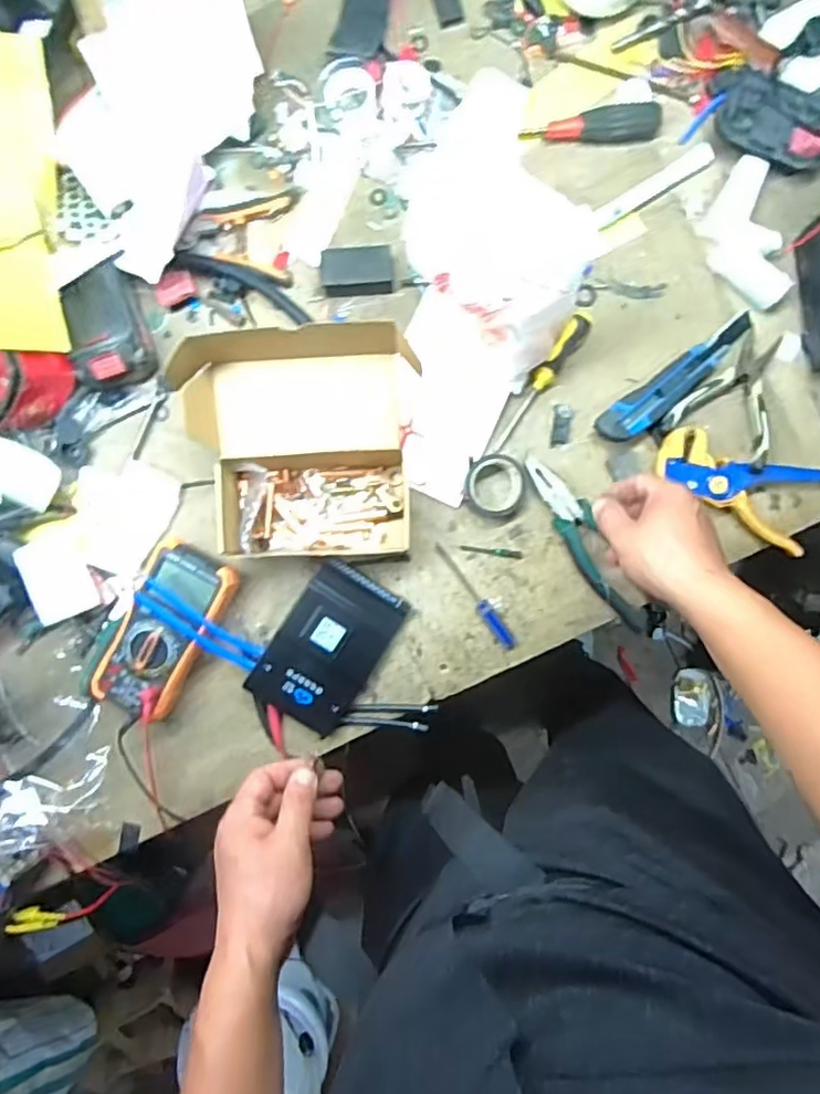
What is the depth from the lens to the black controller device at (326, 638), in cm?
65.5
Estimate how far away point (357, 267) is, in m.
0.634
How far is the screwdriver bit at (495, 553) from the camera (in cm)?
66.4
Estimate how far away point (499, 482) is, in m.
0.643
